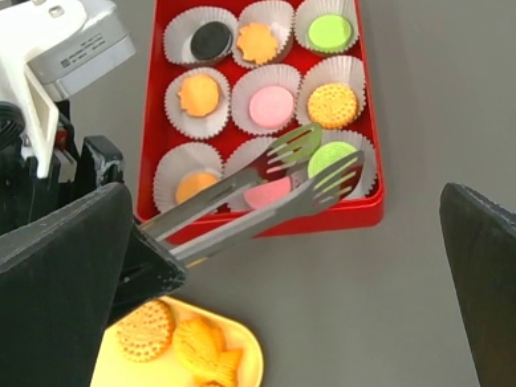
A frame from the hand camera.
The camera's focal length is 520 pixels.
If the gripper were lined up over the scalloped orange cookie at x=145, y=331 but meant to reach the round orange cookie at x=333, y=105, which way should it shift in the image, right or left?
right
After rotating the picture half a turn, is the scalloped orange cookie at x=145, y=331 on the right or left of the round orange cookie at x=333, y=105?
right
